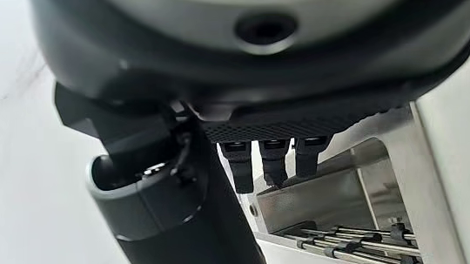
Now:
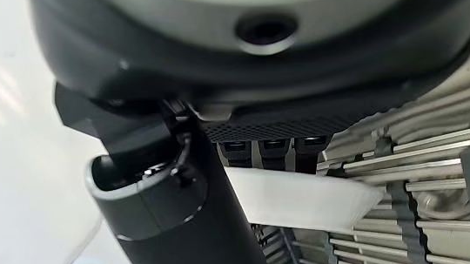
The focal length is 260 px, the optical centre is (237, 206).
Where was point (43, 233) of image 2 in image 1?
hidden
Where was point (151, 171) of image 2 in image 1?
on the gripper
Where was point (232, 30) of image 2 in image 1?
on the gripper
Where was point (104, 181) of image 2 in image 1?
on the gripper
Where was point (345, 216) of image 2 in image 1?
out of view
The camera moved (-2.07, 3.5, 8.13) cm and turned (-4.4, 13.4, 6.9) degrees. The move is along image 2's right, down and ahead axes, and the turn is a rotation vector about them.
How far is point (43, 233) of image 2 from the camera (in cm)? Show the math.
Match in image 1: hidden, so can't triangulate
Depth: about 37.1 cm
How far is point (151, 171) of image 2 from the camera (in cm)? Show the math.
Match in image 1: it moves with the camera, so can't triangulate
Depth: about 5.5 cm
